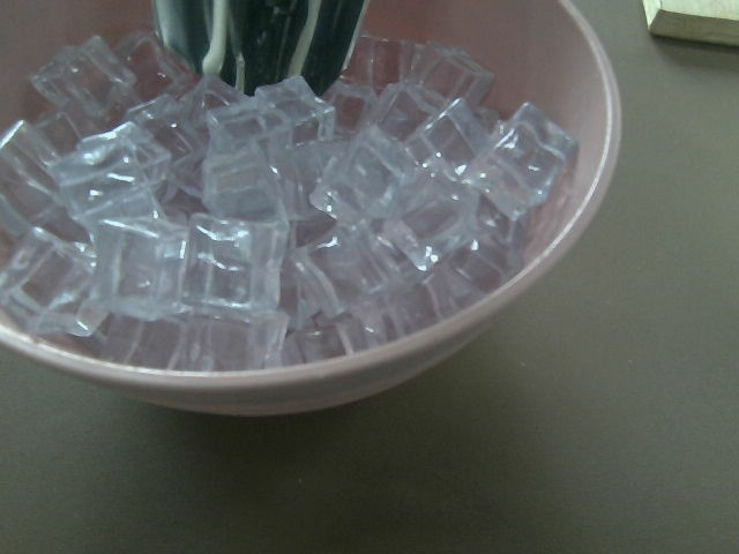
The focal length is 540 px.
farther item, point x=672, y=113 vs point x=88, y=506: point x=672, y=113
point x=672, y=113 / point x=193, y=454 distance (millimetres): 291
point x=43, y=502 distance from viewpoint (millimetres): 179
